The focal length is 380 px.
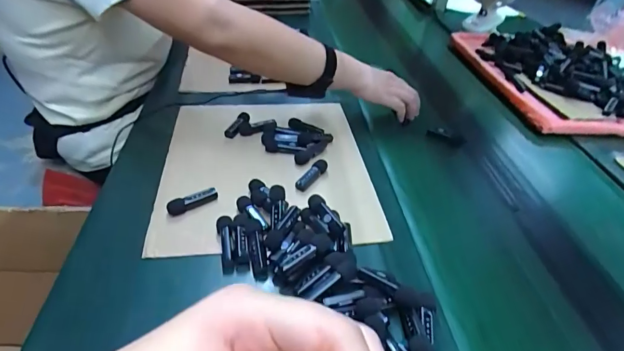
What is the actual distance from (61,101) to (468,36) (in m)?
1.03

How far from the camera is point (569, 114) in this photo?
2.609 ft

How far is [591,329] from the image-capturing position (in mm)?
521

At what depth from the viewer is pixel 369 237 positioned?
0.48 metres

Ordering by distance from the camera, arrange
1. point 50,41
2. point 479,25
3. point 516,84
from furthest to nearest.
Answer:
1. point 479,25
2. point 516,84
3. point 50,41

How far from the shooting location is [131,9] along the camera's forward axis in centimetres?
57.2

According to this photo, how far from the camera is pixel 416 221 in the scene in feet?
1.83

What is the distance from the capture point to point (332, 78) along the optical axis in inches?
24.89

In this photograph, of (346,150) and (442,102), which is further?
(442,102)

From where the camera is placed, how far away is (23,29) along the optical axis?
2.164 feet

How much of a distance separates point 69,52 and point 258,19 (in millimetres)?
375

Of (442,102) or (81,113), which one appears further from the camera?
(442,102)

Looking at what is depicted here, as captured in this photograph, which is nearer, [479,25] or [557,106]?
[557,106]

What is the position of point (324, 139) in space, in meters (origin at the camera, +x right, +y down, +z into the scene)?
(0.020, -0.059, 0.622)

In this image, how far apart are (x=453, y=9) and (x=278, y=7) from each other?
62.9 cm

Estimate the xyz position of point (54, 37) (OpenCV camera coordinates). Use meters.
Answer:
(-0.442, -0.237, 0.661)

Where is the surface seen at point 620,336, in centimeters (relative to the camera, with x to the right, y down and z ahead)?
(41.9, 21.9, 52.2)

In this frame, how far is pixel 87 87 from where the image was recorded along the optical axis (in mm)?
733

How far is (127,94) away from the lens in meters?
0.78

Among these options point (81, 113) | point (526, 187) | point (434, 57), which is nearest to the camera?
point (526, 187)

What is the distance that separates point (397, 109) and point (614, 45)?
3.943ft

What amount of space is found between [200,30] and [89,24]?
217 mm

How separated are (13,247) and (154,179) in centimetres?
26.2
